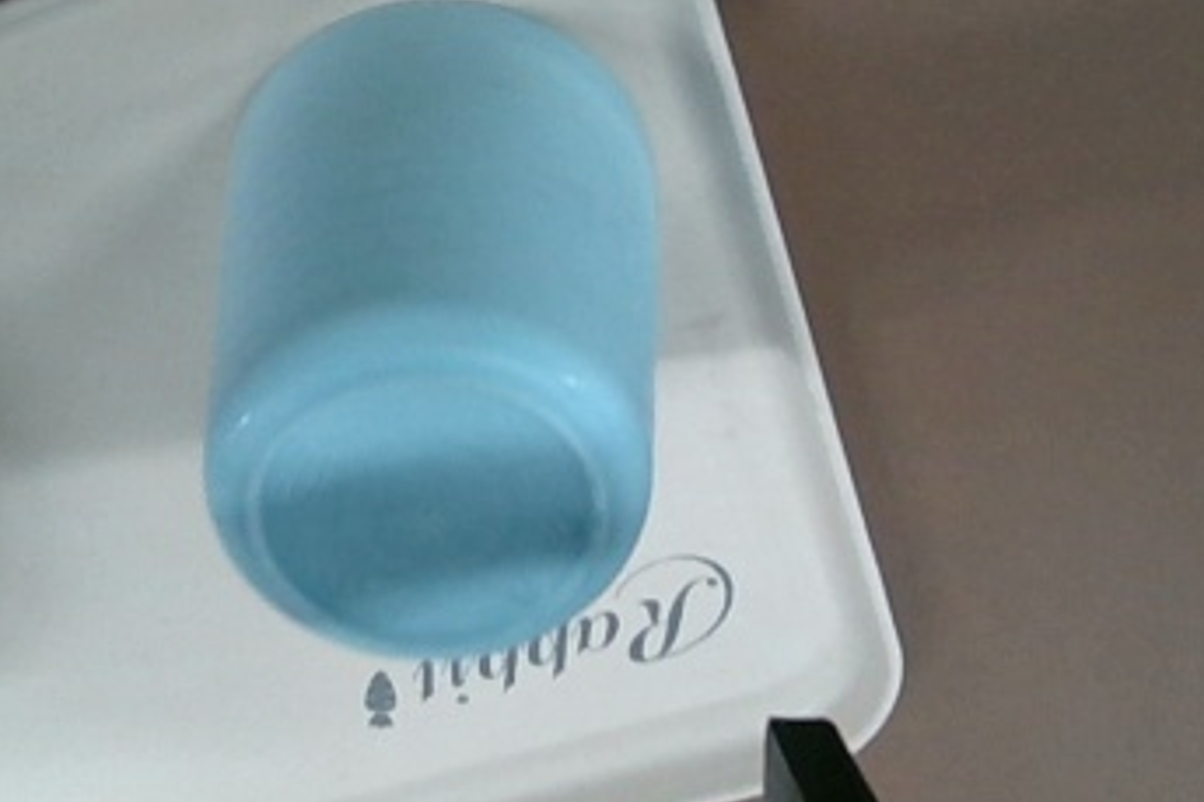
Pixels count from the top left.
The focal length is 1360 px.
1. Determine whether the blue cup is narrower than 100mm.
yes
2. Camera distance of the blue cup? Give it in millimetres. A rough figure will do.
The blue cup lies at roughly 159mm from the camera.
